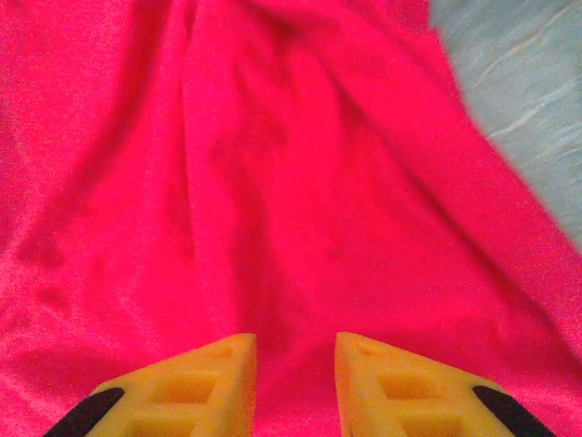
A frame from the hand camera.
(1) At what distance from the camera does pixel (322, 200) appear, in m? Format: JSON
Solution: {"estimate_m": 0.129}
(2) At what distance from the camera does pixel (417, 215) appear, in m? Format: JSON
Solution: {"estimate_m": 0.118}
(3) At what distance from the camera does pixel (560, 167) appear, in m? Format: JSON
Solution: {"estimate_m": 0.107}
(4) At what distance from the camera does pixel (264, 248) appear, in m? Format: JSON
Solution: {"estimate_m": 0.136}
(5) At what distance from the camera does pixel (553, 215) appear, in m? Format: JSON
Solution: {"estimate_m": 0.109}
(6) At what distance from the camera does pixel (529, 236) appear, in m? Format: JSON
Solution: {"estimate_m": 0.108}
